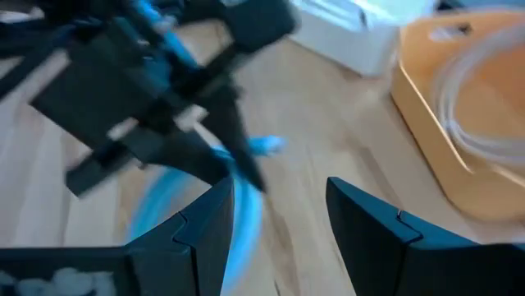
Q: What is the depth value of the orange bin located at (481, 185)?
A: 19.6 centimetres
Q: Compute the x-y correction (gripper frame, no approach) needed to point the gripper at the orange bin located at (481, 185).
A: 15.3 centimetres to the right and 4.0 centimetres down
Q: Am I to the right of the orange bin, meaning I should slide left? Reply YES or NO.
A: NO
